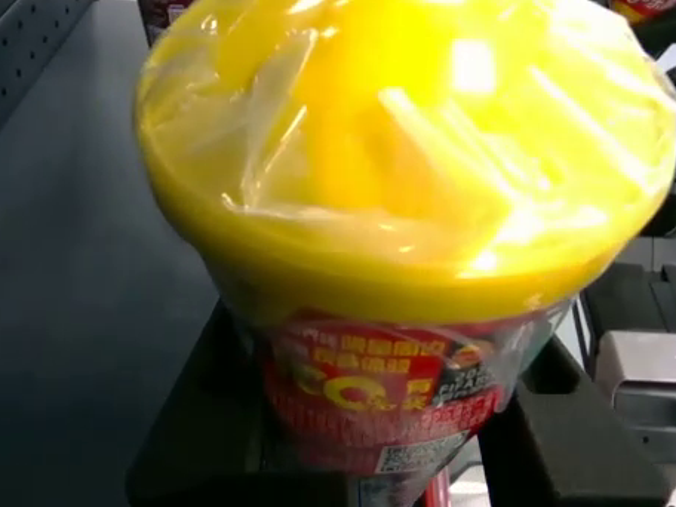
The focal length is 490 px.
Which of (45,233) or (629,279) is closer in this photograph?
(45,233)

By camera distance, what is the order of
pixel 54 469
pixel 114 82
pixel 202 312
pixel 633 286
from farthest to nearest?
pixel 633 286 > pixel 114 82 > pixel 202 312 > pixel 54 469

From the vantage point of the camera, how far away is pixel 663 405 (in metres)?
0.408

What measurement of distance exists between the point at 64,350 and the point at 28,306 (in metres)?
0.039

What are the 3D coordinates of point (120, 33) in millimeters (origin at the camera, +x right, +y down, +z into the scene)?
(-200, -202, 444)

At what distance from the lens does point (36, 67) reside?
1.338 feet

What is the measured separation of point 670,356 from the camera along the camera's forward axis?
1.383 feet

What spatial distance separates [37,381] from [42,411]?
1.7 centimetres

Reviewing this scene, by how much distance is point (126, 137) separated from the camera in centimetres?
36.1

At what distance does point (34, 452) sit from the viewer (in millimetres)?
219

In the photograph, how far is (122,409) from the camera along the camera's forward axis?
234mm

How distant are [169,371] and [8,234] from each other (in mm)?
147

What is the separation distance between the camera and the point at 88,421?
0.229 meters

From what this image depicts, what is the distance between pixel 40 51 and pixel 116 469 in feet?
1.199

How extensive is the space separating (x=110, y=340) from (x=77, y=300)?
3.5cm

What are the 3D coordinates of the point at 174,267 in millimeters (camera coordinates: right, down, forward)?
(-98, 9, 288)

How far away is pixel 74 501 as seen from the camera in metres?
0.208

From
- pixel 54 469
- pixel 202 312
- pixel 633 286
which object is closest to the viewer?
pixel 54 469

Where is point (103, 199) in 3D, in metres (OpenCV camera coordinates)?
(-0.156, -0.036, 0.320)

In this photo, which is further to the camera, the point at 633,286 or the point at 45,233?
the point at 633,286

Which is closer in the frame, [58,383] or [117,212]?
[58,383]

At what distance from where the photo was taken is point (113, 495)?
8.28 inches

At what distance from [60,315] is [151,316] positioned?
0.165ft
